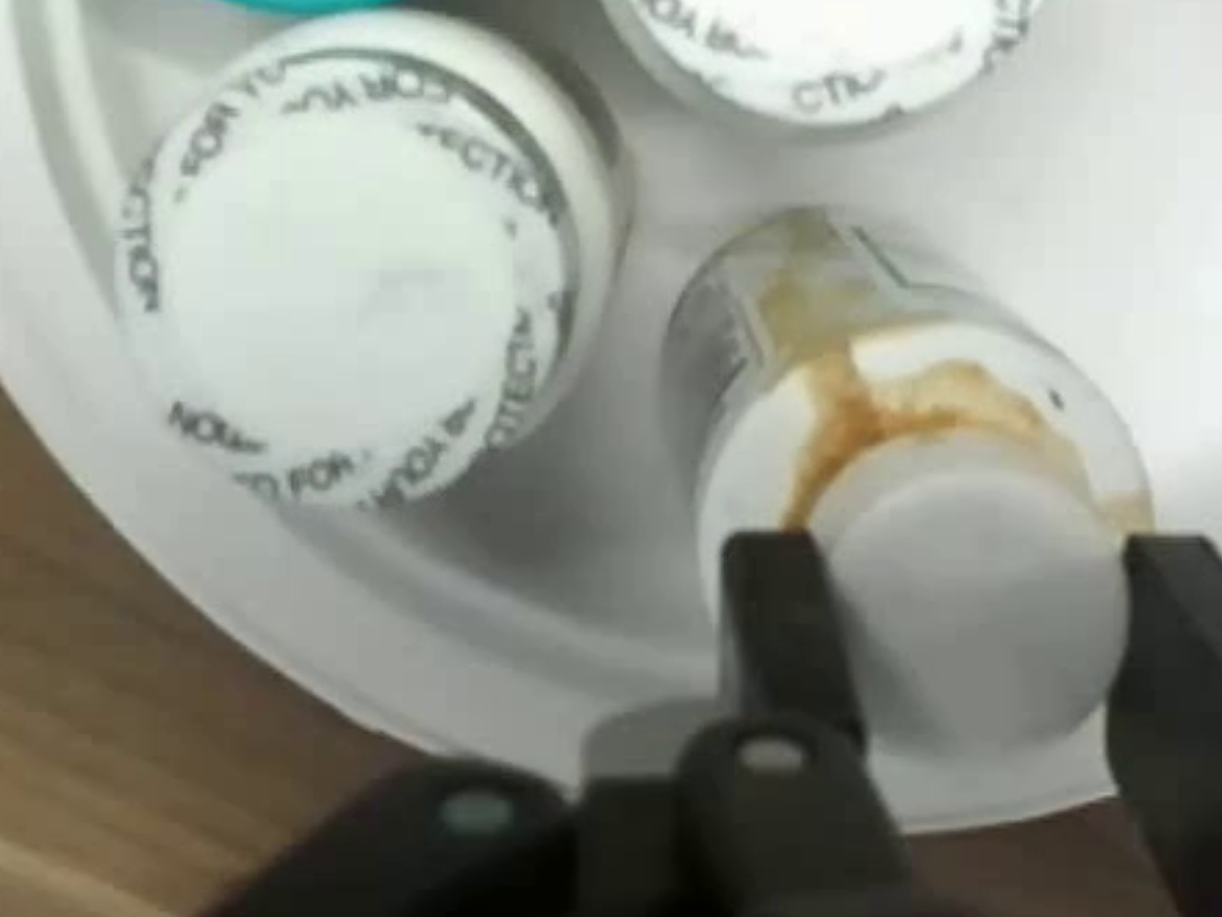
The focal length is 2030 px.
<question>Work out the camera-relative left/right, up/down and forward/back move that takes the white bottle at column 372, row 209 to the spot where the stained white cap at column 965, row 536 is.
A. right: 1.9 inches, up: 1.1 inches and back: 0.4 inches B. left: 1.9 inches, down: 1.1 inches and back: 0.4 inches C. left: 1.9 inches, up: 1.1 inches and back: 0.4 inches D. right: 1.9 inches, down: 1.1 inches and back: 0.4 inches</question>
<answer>D. right: 1.9 inches, down: 1.1 inches and back: 0.4 inches</answer>
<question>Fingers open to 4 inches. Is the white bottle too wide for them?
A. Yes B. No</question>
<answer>B. No</answer>
